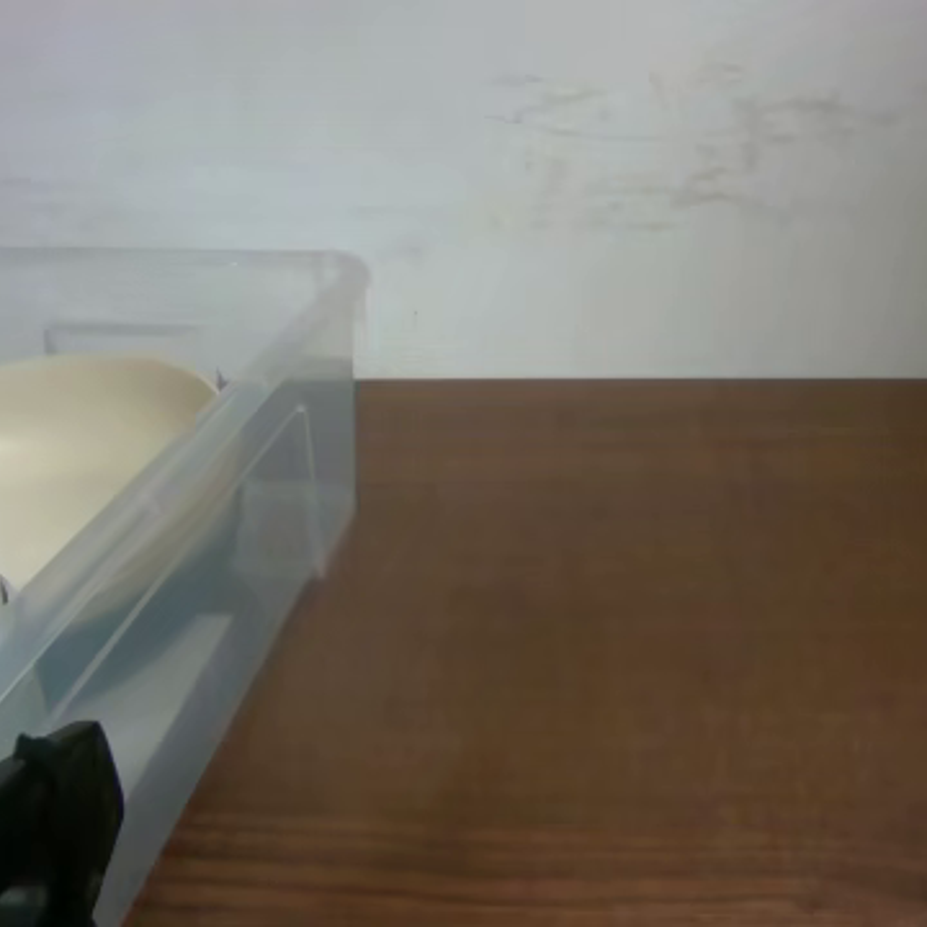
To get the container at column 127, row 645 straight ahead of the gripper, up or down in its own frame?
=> down
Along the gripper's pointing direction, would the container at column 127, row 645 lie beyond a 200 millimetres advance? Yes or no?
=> no
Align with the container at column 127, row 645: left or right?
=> left
